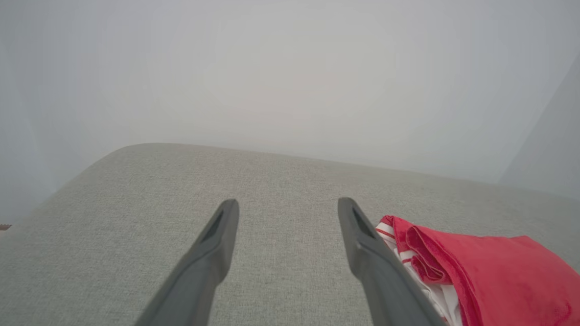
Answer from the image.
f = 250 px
The spot at pixel (229, 182) lies at roughly 38.2cm from the camera.
The garment located at (517, 284) lies at roughly 21.5cm from the camera.
The spot at pixel (140, 257) lies at roughly 25.2cm from the camera.
The spot at pixel (210, 205) lies at roughly 32.9cm from the camera.
The spot at pixel (133, 112) lies at roughly 64.2cm from the camera.
The spot at pixel (192, 270) lies at roughly 6.9cm from the camera.
